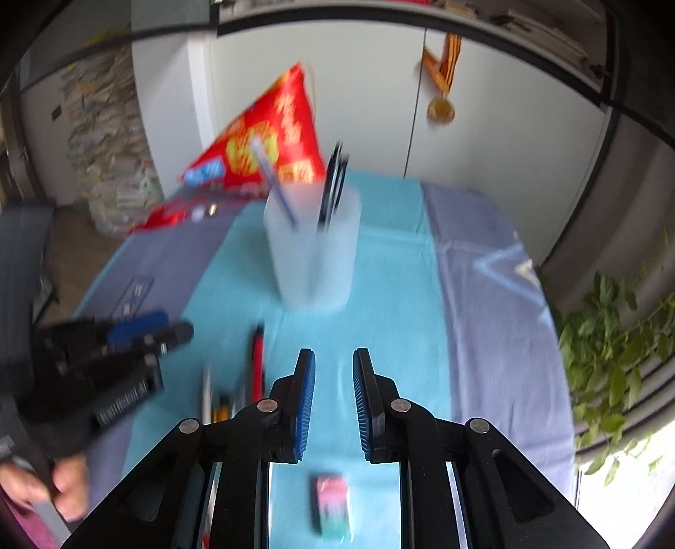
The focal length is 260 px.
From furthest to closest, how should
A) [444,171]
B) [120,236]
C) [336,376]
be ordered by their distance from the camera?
[120,236] → [444,171] → [336,376]

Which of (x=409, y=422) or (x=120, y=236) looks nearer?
(x=409, y=422)

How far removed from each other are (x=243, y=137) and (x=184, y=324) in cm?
22.9

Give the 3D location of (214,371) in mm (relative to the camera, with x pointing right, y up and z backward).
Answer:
(-100, -68, -190)

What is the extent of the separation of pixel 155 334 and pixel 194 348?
6.8cm

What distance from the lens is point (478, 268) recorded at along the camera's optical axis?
0.274m

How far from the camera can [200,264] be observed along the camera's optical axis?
26.8 cm

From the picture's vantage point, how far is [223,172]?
28.1 cm

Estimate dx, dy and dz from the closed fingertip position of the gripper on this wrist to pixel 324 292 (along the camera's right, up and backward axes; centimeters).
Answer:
(-1.0, 3.3, -8.3)

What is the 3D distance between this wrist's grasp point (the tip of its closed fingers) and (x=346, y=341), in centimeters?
8.7

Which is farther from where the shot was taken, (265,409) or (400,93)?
(400,93)

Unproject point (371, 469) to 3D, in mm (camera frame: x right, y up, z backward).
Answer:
(25, -124, -147)

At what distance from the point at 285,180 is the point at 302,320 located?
180 mm

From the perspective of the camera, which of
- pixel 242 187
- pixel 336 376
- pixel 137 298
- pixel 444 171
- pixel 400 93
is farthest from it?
pixel 444 171

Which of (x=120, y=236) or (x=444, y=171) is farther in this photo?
(x=120, y=236)

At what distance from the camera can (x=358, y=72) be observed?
1.404ft

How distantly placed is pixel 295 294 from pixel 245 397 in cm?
9.4

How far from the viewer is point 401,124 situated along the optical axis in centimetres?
50.6

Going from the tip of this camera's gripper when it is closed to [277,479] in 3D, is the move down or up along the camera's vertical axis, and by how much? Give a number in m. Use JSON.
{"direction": "down", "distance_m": 0.094}

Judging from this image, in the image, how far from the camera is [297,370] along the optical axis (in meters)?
0.102

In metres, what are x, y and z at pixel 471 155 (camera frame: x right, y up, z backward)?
(0.335, 0.327, -0.513)

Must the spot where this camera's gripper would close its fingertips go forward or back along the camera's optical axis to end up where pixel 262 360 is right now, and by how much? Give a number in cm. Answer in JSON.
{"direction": "forward", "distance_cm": 6.2}

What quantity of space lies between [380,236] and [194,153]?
0.622 metres

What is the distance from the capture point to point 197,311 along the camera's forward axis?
22.8cm

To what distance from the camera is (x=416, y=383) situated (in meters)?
0.190

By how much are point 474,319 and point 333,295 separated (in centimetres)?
14.1

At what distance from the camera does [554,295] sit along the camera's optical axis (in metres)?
0.643
